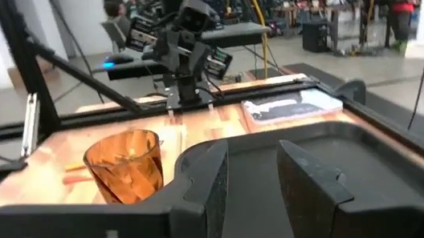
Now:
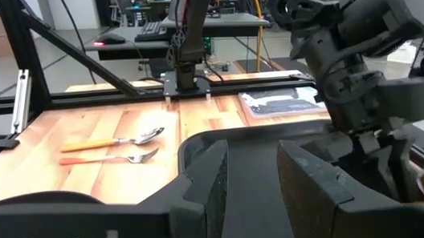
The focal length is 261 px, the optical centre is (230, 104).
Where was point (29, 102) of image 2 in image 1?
[38, 124]
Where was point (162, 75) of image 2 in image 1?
[167, 90]
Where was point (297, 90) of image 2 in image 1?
[301, 93]
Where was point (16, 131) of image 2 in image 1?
[26, 153]
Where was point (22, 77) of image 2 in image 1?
[31, 101]
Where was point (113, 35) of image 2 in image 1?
[121, 55]
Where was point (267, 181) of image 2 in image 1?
[266, 188]
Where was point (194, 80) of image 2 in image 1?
[196, 92]
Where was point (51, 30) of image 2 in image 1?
[56, 55]
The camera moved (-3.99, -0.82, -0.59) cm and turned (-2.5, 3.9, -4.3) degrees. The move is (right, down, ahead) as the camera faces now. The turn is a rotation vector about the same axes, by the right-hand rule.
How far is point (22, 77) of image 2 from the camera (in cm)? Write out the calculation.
Same point in image 1: (31, 101)
Lens distortion: small
Corrected for the turn = (31, 101) rotated by (2.5, -3.9, 4.3) degrees = (2, 73)
Parallax in x = 2 - 22 = -20 px
Pixels from centre = 2 - 230 = -228 px
Depth = (focal length · move right - pixels from centre · move ahead) / parallax = (261 · (-3.99) - (-228) · (-0.59)) / (-20) = (-1041.39 - 134.52) / (-20) = -1175.91 / (-20) = 58.8 cm
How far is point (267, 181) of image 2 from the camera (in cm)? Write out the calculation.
Same point in image 1: (266, 188)
Lens distortion: small
Corrected for the turn = (266, 188) rotated by (2.5, -3.9, 4.3) degrees = (242, 177)
Parallax in x = 242 - 267 = -25 px
Pixels from centre = 242 - 230 = 12 px
Depth = (focal length · move right - pixels from centre · move ahead) / parallax = (261 · (-3.99) - 12 · (-0.59)) / (-25) = (-1041.39 - (-7.08)) / (-25) = -1034.31 / (-25) = 41.4 cm
